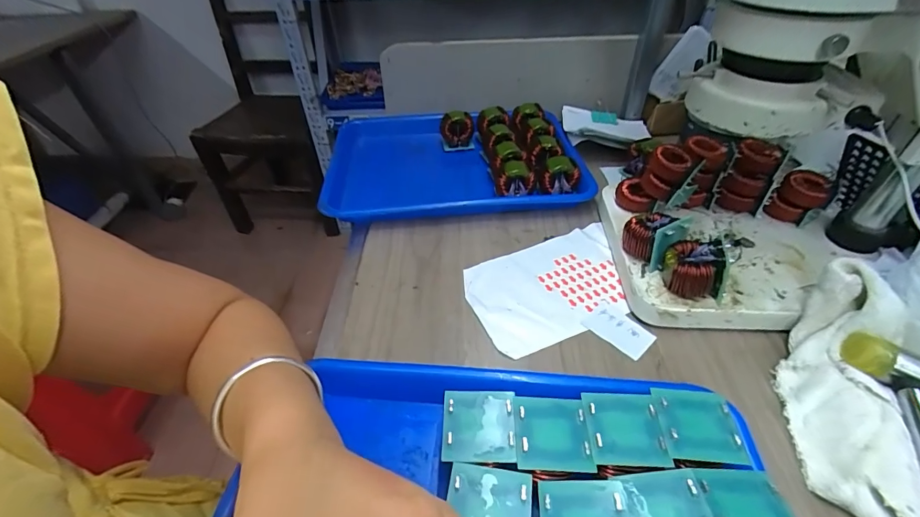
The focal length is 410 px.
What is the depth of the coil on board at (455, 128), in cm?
60.9
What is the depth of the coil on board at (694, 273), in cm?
35.8
